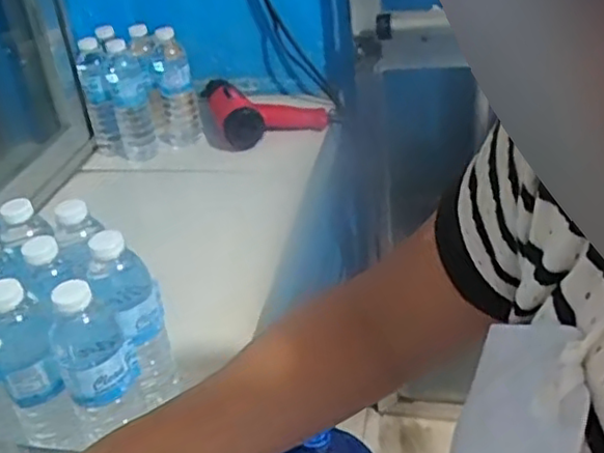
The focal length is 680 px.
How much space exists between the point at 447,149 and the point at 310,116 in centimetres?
51.7

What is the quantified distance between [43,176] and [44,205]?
0.151 ft

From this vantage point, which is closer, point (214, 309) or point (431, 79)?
point (214, 309)

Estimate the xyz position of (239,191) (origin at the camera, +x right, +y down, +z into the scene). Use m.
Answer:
(-0.110, -0.062, 1.182)

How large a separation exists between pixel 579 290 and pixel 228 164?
915 mm

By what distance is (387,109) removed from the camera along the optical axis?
1321mm

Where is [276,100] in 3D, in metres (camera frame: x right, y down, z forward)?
(-0.045, -0.225, 1.192)

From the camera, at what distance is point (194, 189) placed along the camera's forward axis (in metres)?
1.13

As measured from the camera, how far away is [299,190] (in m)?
1.27

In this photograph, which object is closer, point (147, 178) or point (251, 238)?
point (147, 178)

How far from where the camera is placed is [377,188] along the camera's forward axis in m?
1.47

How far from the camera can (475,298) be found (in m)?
0.37

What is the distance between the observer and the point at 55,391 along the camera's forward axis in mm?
592

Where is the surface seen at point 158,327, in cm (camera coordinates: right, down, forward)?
(-13.6, 9.5, 64.0)

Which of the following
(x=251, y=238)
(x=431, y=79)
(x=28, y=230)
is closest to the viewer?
(x=28, y=230)

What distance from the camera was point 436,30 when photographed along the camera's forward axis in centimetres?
114.0

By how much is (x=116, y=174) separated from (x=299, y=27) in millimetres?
443

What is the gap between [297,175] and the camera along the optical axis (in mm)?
1240

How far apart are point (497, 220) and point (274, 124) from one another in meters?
0.87

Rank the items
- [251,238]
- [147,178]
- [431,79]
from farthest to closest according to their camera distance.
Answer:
[431,79]
[251,238]
[147,178]

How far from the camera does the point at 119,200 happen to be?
110.7cm

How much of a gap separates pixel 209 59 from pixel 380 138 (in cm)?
38.8
